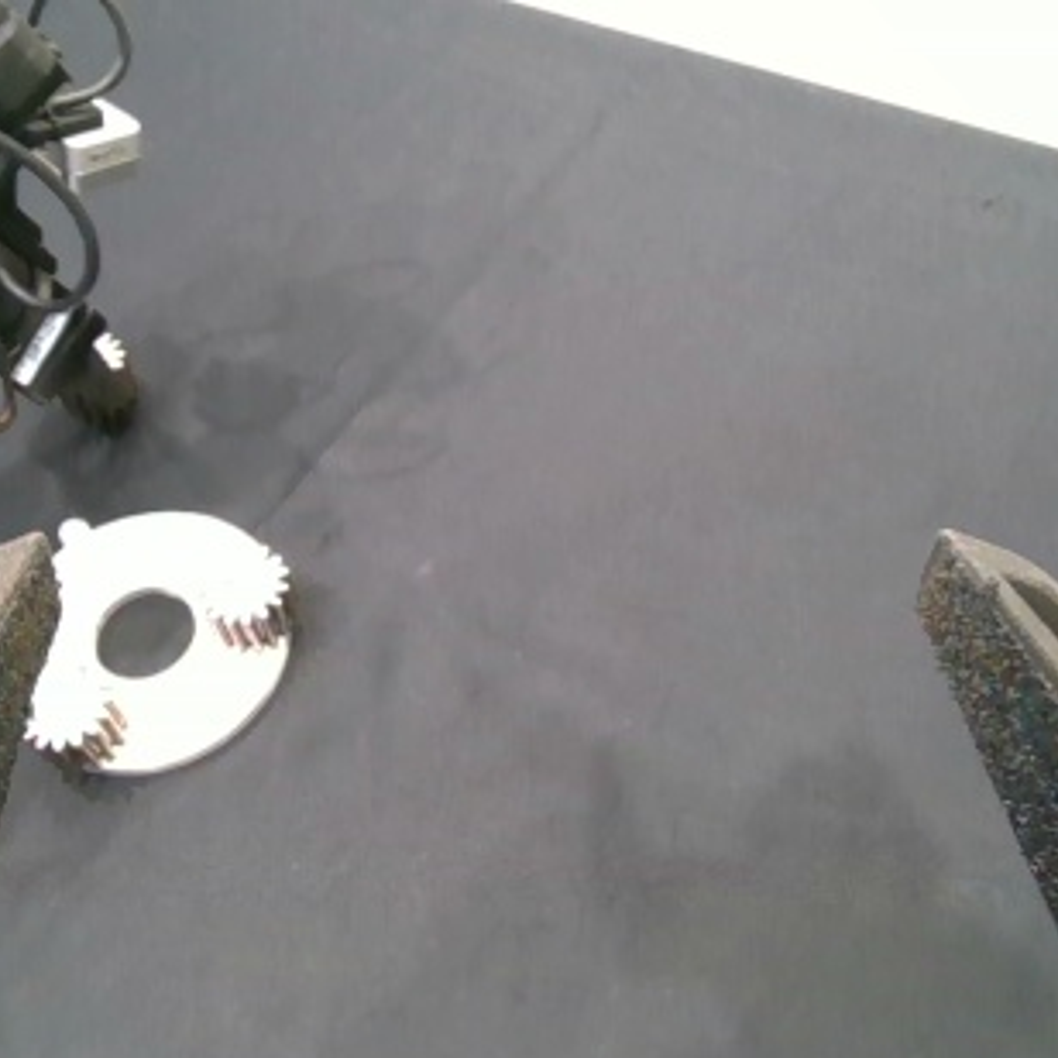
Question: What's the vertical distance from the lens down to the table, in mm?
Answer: It's 447 millimeters up.

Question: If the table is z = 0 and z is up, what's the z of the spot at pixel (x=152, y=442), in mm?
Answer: Its height is 0 millimeters.

